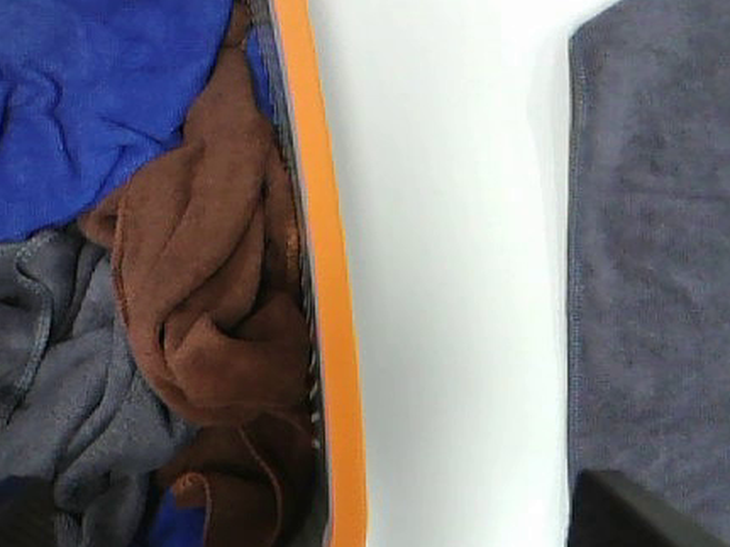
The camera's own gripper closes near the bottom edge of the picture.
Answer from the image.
- In this picture, how far from the camera is the brown cloth seen at column 200, row 231? Measure in centimeters.
- about 34.5cm
- In this picture, how far from the camera is the blue cloth seen at column 4, row 83? Measure in centimeters.
- about 37.8cm
- In this picture, how far from the camera is the towel seen at column 712, row 303? Measure in centimeters.
- about 41.9cm
